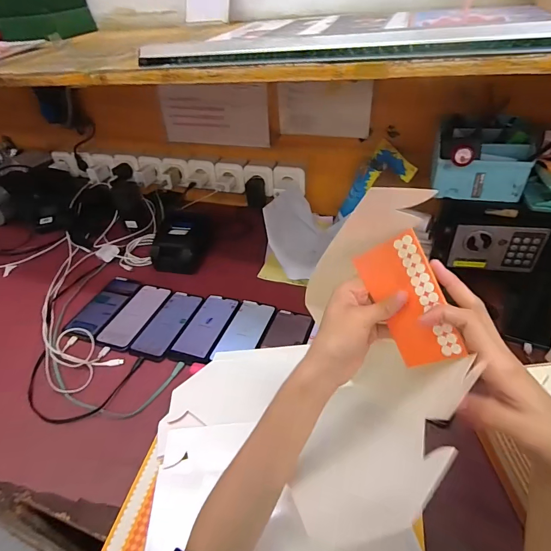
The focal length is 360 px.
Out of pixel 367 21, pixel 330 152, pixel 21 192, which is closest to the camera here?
pixel 367 21

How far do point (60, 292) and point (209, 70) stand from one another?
622mm

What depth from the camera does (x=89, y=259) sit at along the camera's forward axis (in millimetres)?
885

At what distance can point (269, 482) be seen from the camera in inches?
12.95

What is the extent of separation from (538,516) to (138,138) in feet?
4.04

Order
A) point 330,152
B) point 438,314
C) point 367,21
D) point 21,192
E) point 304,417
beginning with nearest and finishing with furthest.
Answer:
point 438,314, point 304,417, point 367,21, point 330,152, point 21,192

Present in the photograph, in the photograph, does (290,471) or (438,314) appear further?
(290,471)

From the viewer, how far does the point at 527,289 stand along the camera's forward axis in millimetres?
725

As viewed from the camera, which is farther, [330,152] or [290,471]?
[330,152]

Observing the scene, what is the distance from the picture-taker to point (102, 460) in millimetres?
671

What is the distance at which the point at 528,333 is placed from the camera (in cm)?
73.5

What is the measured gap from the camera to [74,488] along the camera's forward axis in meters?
0.64

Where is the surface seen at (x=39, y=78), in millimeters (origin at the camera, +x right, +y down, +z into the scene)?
(-347, -289, 525)

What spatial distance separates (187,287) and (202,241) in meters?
0.12

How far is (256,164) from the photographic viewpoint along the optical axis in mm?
927

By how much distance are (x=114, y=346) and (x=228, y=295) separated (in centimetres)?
23.5

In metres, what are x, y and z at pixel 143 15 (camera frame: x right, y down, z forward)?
(-0.301, -0.595, 0.815)

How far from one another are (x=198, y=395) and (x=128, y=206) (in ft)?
2.19

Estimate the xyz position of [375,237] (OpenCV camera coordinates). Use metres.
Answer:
(0.083, -0.031, 0.295)

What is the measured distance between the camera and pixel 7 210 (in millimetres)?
1060

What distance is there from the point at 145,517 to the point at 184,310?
0.37 meters

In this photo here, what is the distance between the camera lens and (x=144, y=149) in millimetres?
1153
